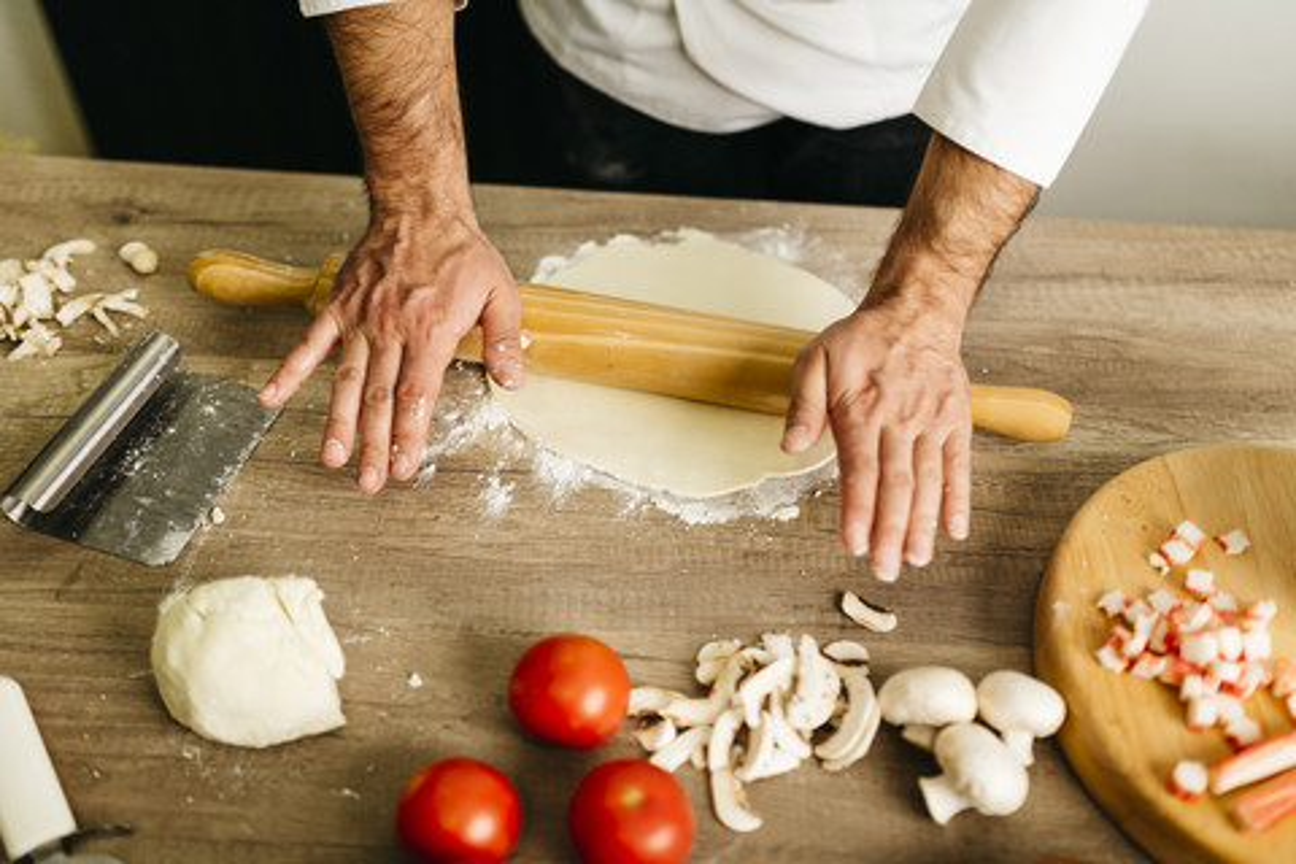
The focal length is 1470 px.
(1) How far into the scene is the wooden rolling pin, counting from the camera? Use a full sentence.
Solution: Looking through the camera, the wooden rolling pin is about 76.8 cm away.
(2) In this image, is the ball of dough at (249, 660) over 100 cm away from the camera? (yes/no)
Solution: No.
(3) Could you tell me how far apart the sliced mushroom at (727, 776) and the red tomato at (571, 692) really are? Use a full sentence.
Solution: The real-world distance between the sliced mushroom at (727, 776) and the red tomato at (571, 692) is approximately 8.2 cm.
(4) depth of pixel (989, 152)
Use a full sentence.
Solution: The camera sees pixel (989, 152) at a depth of 73.4 cm.
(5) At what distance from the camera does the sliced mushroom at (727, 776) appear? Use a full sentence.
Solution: The range from the camera to the sliced mushroom at (727, 776) is 65.3 cm.
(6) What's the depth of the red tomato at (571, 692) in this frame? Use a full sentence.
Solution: The red tomato at (571, 692) lies at roughly 63.4 cm from the camera.
